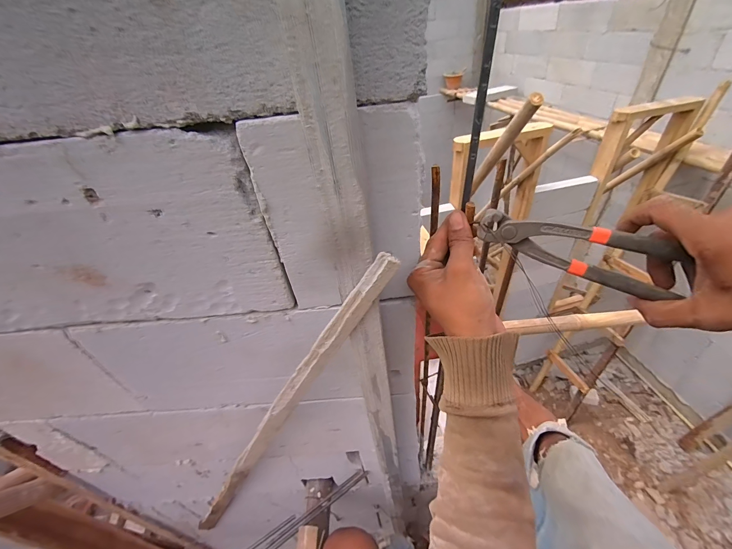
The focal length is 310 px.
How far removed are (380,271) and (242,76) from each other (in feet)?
0.563

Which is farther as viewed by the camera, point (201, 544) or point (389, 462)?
point (201, 544)

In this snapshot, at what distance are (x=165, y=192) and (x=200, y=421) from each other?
1.341 feet

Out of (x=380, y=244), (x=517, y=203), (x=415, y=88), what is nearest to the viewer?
(x=415, y=88)

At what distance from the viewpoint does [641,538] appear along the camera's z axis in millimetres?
448

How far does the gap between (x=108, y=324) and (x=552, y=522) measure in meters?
0.763

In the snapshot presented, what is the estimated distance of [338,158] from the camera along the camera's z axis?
0.697 feet

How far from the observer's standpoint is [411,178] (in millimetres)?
262

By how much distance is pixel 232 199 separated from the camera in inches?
10.61

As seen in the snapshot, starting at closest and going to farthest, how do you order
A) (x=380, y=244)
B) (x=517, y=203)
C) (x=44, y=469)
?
(x=380, y=244) < (x=44, y=469) < (x=517, y=203)

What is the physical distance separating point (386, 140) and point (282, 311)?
218 mm

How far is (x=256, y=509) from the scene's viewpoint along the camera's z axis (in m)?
1.017

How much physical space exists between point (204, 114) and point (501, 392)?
0.321m

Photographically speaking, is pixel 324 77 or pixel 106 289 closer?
pixel 324 77

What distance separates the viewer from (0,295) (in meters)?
0.334

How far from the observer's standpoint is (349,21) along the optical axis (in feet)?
0.641

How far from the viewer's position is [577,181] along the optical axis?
1785 mm

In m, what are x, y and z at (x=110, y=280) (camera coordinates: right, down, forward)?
(-0.264, 0.007, 0.324)

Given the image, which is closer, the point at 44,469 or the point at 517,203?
the point at 44,469

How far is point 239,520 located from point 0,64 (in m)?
1.252

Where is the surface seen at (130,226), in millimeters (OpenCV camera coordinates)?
(-213, -43, 283)

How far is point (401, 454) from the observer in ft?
1.994

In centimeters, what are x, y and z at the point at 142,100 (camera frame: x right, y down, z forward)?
(-15.7, -12.3, 22.0)
